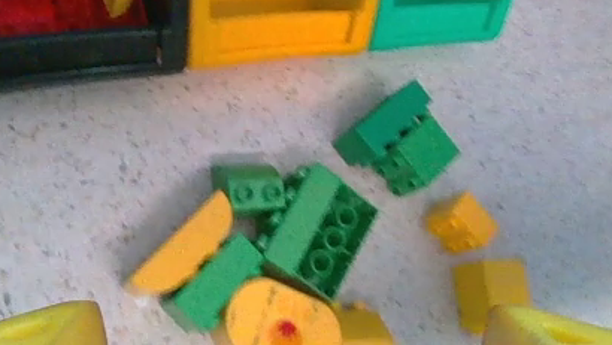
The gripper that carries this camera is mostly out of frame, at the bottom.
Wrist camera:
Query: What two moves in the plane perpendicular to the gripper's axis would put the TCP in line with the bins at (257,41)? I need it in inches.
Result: left: 0.9 inches and down: 1.4 inches
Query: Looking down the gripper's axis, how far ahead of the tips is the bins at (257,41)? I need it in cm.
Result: about 25.0 centimeters
